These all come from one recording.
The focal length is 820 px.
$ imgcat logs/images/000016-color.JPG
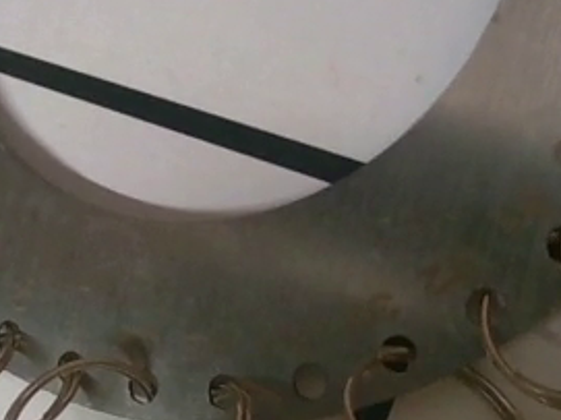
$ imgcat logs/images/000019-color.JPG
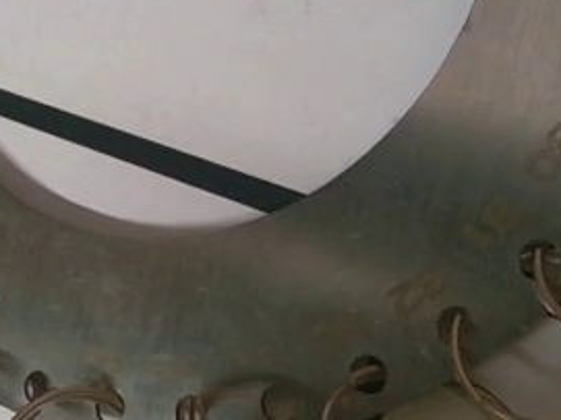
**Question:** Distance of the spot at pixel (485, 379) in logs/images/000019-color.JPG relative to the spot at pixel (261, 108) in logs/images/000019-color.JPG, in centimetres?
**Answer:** 4.3

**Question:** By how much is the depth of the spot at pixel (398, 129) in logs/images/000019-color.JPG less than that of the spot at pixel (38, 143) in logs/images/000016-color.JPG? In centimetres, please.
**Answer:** 2.0

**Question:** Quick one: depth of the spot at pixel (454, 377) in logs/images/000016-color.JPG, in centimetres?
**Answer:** 10.2

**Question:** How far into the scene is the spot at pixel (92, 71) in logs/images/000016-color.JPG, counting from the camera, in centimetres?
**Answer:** 12.2

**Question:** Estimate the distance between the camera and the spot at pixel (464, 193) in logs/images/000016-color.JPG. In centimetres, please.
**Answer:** 10.3

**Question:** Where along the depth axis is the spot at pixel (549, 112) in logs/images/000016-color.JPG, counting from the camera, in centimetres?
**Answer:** 10.3

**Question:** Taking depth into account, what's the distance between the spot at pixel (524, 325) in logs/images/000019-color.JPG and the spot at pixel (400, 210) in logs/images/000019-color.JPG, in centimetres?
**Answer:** 1.9

